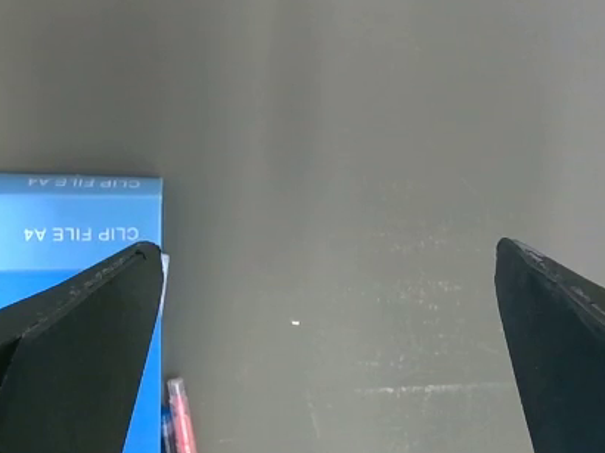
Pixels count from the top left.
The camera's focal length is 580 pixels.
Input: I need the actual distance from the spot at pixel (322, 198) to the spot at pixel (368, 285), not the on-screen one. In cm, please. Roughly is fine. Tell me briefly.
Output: They're about 6 cm apart.
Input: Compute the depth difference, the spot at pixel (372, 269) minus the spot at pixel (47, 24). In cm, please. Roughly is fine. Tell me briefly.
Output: It's 5 cm farther away.
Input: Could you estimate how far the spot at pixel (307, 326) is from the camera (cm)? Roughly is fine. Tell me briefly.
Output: I'd estimate 33 cm.
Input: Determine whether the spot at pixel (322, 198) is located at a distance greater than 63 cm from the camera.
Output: no
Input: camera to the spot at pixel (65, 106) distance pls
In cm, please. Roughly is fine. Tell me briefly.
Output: It's about 30 cm away.
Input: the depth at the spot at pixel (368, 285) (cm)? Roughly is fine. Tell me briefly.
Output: Its depth is about 34 cm.
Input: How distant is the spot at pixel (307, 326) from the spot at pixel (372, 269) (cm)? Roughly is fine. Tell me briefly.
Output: roughly 5 cm
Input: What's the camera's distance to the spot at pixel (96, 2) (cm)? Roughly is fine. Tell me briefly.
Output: The camera is 29 cm from the spot at pixel (96, 2).
